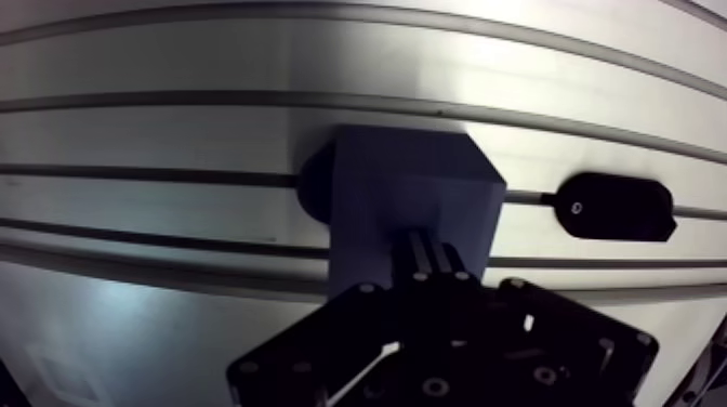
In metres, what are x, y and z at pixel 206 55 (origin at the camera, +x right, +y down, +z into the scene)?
(-0.078, -0.084, 0.209)

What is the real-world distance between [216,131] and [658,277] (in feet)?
1.185

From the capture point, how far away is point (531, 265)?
276 mm

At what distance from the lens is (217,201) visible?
252mm

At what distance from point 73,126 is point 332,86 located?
0.174 m

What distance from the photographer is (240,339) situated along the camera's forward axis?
292 mm

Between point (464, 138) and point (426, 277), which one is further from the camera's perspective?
point (464, 138)

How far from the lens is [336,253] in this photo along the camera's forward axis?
18.5cm

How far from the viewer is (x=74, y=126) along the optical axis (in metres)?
0.227

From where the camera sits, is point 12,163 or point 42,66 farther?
point 12,163

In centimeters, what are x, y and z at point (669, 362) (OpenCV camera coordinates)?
(33.7, 16.2, 31.6)

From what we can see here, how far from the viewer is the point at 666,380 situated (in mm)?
331

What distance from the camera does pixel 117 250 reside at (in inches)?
10.77

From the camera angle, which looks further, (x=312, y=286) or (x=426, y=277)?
(x=312, y=286)

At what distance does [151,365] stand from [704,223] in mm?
492

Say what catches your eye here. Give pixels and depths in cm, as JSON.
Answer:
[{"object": "blue block", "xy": [412, 189], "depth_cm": 17.1}, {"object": "slotted bench", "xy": [161, 66], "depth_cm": 21.2}]

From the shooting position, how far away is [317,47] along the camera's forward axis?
208 millimetres

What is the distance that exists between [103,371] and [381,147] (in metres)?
0.338
